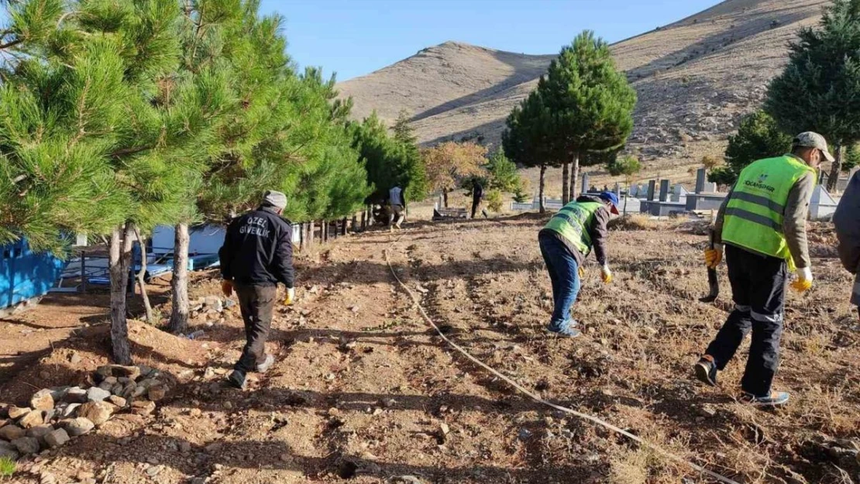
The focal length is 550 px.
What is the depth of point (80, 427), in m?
3.62
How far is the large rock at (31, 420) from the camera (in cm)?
379.0
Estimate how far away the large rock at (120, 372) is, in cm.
460.7
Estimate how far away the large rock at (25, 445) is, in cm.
348.4
